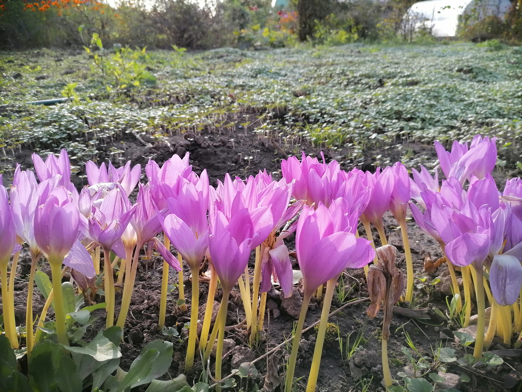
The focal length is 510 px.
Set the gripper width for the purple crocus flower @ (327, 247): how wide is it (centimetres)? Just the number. 5.5
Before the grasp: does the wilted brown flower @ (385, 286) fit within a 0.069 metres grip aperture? Yes.
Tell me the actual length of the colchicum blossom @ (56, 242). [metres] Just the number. 0.115
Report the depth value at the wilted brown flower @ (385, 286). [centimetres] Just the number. 43.0
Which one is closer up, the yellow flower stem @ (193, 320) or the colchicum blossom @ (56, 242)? colchicum blossom
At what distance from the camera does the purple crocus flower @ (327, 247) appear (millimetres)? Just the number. 376
